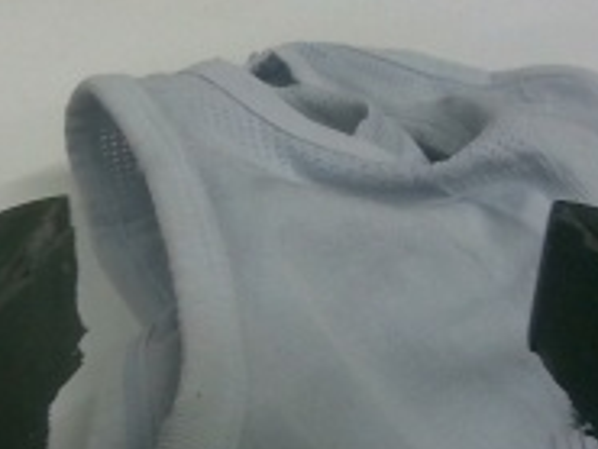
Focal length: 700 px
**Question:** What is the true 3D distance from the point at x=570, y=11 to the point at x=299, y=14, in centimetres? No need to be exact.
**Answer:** Roughly 18 centimetres.

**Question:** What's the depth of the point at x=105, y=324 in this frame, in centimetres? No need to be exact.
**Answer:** It's about 23 centimetres away.

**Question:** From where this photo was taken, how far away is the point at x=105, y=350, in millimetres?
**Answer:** I'd estimate 227 millimetres.

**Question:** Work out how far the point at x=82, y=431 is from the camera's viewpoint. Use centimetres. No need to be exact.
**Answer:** Close to 21 centimetres.

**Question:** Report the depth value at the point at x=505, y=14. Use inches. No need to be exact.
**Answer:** About 17 inches.

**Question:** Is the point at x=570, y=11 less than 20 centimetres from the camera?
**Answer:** no

